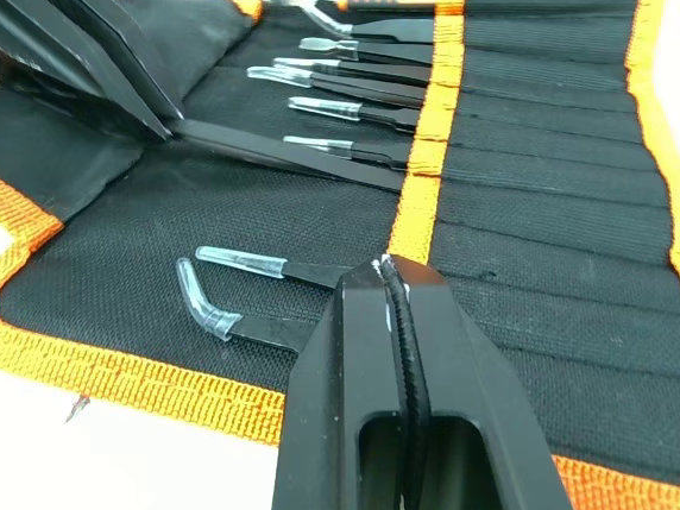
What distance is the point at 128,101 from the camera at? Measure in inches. 5 in
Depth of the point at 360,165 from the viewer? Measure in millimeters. 137 mm
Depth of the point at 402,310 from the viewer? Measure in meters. 0.07 m
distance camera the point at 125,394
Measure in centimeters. 10 cm
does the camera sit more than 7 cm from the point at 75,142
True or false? true
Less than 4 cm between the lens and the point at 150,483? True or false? false
